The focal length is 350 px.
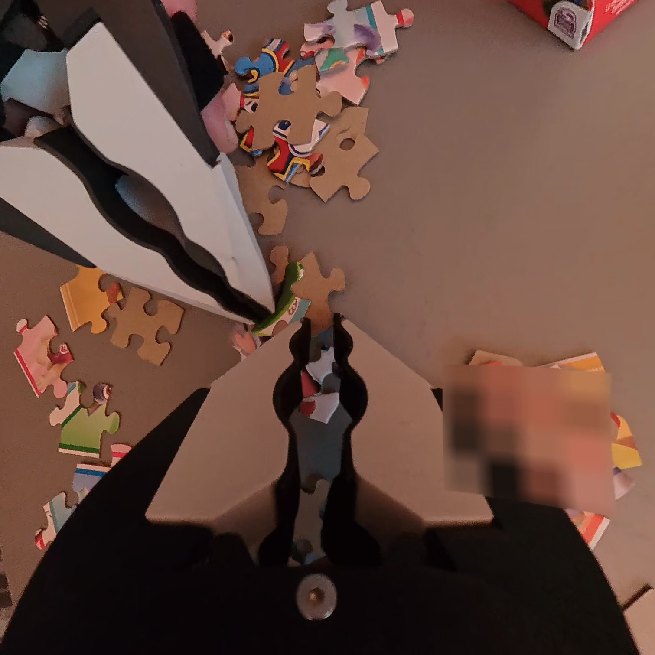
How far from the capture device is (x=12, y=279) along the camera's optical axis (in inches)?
8.94

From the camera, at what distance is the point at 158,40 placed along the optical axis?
97 mm

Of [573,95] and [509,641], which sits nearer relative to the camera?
[509,641]

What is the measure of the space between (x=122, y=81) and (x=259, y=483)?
0.11 m

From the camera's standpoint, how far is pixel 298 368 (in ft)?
0.35

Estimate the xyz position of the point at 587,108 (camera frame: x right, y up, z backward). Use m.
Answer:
(0.103, 0.085, -0.149)

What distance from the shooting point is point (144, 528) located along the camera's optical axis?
58 mm

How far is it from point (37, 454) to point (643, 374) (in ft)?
0.96

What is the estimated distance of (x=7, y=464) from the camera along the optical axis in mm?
198

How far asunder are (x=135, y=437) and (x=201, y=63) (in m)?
0.17

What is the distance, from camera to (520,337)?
137 mm

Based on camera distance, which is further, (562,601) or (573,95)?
(573,95)

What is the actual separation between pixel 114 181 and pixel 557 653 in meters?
0.17

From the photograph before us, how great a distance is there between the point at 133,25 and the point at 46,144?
4.3 cm

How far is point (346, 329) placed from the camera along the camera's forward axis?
0.12m

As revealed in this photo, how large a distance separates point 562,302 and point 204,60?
0.15 m

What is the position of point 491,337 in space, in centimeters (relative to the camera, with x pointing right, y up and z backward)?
(6.5, -0.5, -14.0)

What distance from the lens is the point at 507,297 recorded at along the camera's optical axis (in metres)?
0.14

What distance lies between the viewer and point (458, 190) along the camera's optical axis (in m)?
0.16

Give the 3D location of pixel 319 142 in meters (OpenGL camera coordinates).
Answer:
(-0.004, 0.088, -0.179)
